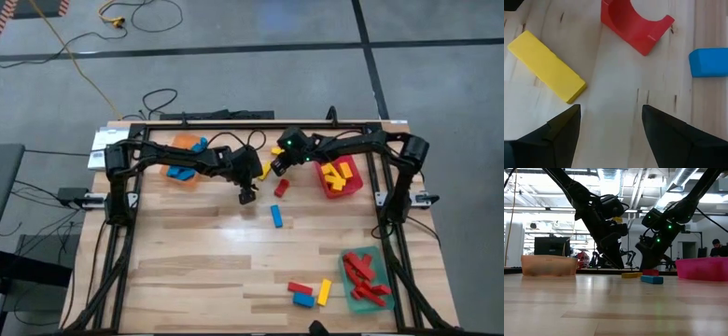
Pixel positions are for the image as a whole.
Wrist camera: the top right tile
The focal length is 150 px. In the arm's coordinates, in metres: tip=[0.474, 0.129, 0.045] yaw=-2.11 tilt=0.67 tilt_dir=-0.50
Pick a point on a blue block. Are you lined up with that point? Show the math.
Blue block: pixel (718, 63)
Where the gripper would land if lowered straight down: (611, 116)
Offset right in the image ~ 0.100 m
Offset up in the image ~ 0.046 m
Image right, in the arm's axes = (cos(yaw), sin(yaw)) = (cos(-2.11), sin(-2.11)) = (-0.513, -0.858)
Image up, in the arm's axes = (-sin(yaw), cos(yaw)) = (0.858, -0.513)
Move = offset right * image right + offset up * image up = 0.100 * (-0.513, -0.858) + 0.046 * (0.858, -0.513) = (-0.012, -0.109) m
Target = tip + move = (0.474, 0.129) + (-0.012, -0.109) = (0.462, 0.020) m
Distance to move = sqrt((-0.012)**2 + (-0.109)**2) = 0.110 m
Lined up (within 0.02 m)? 0.110 >= 0.02, so no
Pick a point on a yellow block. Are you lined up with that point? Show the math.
Yellow block: pixel (546, 65)
Where the gripper would land if lowered straight down: (611, 116)
Offset right in the image ~ -0.057 m
Offset up in the image ~ 0.043 m
Image right, in the arm's axes = (cos(yaw), sin(yaw)) = (cos(-2.11), sin(-2.11)) = (-0.513, -0.858)
Image up, in the arm's axes = (-sin(yaw), cos(yaw)) = (0.858, -0.513)
Move = offset right * image right + offset up * image up = -0.057 * (-0.513, -0.858) + 0.043 * (0.858, -0.513) = (0.066, 0.027) m
Target = tip + move = (0.474, 0.129) + (0.066, 0.027) = (0.540, 0.156) m
Distance to move = sqrt(0.066**2 + 0.027**2) = 0.071 m
Lined up (within 0.02 m)? 0.071 >= 0.02, so no
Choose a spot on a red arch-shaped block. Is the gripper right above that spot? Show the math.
Red arch-shaped block: pixel (635, 26)
Where the gripper would land if lowered straight down: (611, 116)
Offset right in the image ~ 0.025 m
Offset up in the image ~ 0.083 m
Image right, in the arm's axes = (cos(yaw), sin(yaw)) = (cos(-2.11), sin(-2.11)) = (-0.513, -0.858)
Image up, in the arm's axes = (-sin(yaw), cos(yaw)) = (0.858, -0.513)
Move = offset right * image right + offset up * image up = 0.025 * (-0.513, -0.858) + 0.083 * (0.858, -0.513) = (0.058, -0.064) m
Target = tip + move = (0.474, 0.129) + (0.058, -0.064) = (0.532, 0.065) m
Distance to move = sqrt(0.058**2 + (-0.064)**2) = 0.086 m
Lined up (within 0.02 m)? 0.086 >= 0.02, so no
